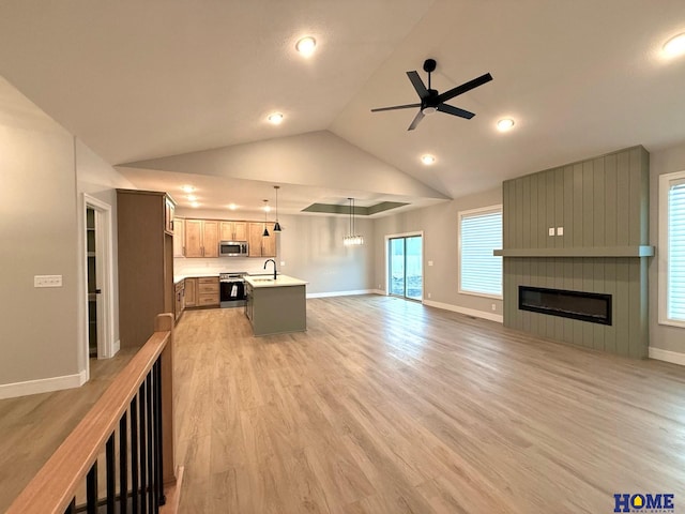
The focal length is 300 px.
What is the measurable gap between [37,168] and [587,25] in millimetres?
5341

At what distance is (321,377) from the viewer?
341 cm

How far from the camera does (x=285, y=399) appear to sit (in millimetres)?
2902

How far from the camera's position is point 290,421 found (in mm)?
2545

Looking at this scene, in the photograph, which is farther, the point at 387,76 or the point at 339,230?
the point at 339,230

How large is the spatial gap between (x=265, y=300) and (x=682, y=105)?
19.0 feet

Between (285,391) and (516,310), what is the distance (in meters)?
4.50

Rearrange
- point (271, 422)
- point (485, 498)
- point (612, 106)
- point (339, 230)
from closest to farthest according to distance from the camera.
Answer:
point (485, 498), point (271, 422), point (612, 106), point (339, 230)

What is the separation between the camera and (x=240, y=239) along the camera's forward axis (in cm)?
827

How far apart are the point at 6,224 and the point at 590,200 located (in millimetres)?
7069

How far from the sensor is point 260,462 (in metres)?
2.06

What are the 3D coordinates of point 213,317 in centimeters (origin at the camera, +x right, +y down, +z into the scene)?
(-286, 134, 662)

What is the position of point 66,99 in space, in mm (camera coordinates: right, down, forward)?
(-2328, -1333, 2520)

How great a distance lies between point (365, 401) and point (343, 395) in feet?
0.78

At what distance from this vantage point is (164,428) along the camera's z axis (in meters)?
1.78

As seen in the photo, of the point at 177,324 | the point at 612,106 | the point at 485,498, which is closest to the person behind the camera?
the point at 485,498

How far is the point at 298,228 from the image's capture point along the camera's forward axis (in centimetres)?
930

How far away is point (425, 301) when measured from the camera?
8062 mm

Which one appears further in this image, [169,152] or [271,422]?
[169,152]

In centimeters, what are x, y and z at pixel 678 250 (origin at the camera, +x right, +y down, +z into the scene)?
(425, -9, 378)

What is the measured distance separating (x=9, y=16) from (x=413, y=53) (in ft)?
10.6

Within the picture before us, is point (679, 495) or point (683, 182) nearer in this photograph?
point (679, 495)

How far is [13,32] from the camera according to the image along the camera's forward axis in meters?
1.78
